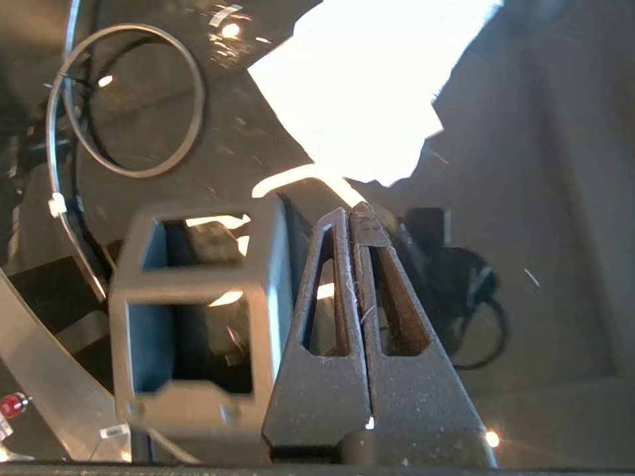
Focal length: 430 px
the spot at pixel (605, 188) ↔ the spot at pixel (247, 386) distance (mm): 219
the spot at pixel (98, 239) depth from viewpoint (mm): 276
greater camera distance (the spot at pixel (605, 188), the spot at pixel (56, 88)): spot at pixel (56, 88)
